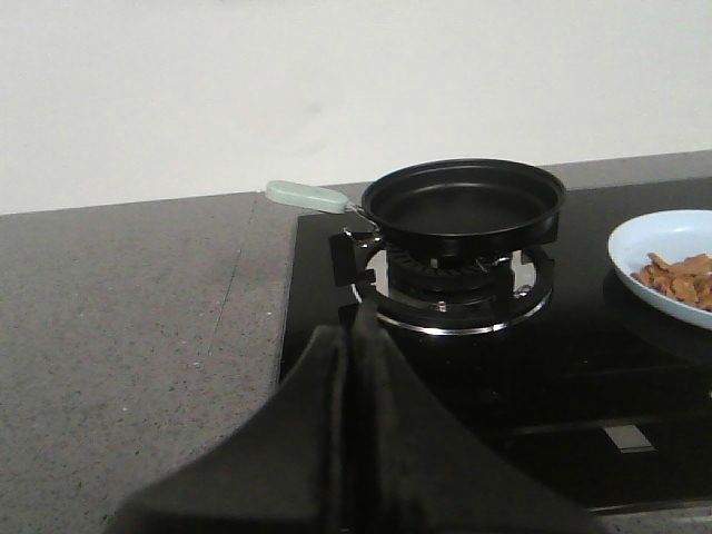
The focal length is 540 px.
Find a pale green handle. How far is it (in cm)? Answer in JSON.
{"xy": [290, 194], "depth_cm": 41.6}
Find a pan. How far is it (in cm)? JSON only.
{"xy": [453, 211], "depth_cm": 49.1}
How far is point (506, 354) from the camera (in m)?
0.40
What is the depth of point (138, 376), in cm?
42.0
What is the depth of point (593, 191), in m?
0.65
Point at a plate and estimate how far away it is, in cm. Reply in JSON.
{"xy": [679, 234], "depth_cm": 51.4}
